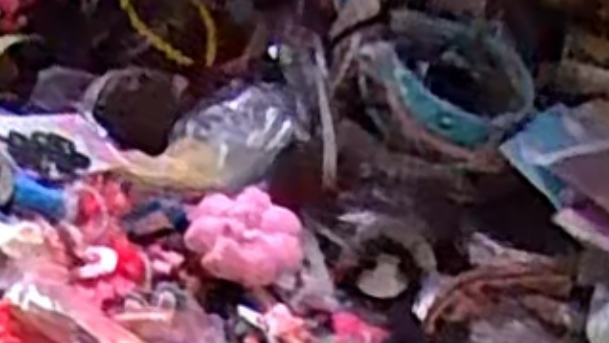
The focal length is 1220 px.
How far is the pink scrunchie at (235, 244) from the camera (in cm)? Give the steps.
Endpoints: (182, 236), (303, 236)
Real size ~ 10.4 cm
Size in the image = 303 - 182 = 121 px
Distance from the camera = focal length * real size / size in the image = 1220 * 10.4 / 121 = 104.9 cm
